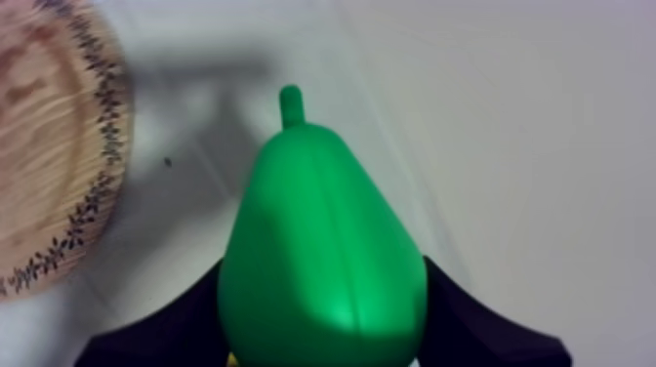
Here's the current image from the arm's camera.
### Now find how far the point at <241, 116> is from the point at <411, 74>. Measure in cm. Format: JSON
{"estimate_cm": 18.5}

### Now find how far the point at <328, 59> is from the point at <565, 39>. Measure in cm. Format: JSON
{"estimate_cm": 24.4}

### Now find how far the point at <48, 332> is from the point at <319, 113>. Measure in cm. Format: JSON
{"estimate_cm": 35.9}

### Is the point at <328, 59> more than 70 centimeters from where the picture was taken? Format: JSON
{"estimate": false}

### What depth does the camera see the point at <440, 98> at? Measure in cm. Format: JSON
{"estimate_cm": 38.6}

